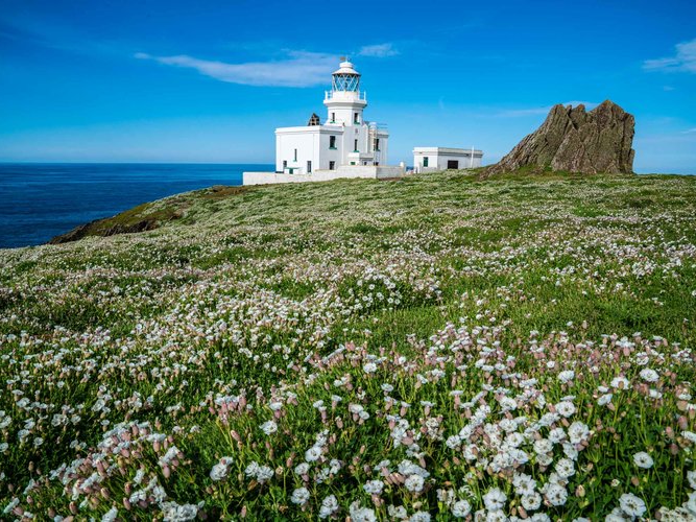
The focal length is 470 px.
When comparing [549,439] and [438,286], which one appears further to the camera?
[438,286]

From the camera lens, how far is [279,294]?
1055cm

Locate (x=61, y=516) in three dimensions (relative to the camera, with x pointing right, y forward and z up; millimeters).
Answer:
(-2426, 4045, -2158)

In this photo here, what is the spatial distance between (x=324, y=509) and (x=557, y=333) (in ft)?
17.4

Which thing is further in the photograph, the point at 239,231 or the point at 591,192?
the point at 591,192

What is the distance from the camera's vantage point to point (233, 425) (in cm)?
457

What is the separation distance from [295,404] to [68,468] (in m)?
2.39

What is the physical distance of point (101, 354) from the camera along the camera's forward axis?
799cm

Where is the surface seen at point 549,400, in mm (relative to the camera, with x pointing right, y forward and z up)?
(1773, 4158, -1227)

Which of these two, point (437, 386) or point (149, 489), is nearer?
point (149, 489)

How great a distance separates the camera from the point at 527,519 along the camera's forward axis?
300cm

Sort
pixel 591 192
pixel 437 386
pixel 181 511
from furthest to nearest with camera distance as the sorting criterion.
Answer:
pixel 591 192
pixel 437 386
pixel 181 511

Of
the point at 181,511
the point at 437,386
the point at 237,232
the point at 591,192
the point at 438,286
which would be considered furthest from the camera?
the point at 591,192

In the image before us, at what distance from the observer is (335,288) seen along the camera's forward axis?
10.6 meters

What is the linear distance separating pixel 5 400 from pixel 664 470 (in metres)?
7.38

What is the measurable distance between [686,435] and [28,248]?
34774 mm

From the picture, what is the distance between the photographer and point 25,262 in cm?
1917

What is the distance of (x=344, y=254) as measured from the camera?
53.0ft

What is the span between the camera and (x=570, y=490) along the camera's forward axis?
3.23 meters

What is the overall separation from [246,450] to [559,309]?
21.2 ft

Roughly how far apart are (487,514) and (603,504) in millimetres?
736

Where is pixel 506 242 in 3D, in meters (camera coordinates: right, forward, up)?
(5.41, 16.12, 0.62)

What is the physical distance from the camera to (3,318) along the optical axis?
10.3 m
